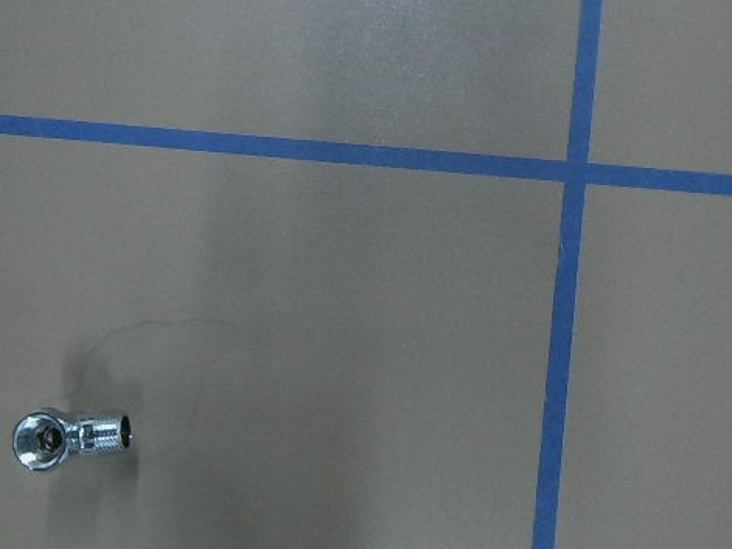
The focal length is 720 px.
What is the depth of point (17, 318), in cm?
36.7
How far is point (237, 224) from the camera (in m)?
0.362
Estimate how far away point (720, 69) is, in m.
0.349
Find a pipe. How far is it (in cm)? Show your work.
Pixel: (69, 436)
Edges: (13, 448), (127, 418)
Size in pixels = √((127 - 13)² + (448 - 418)²) = 118 px
True size ≈ 4.9 cm
Distance = focal length · true size / size in pixels = 720 · 4.9 / 118 = 29.9 cm
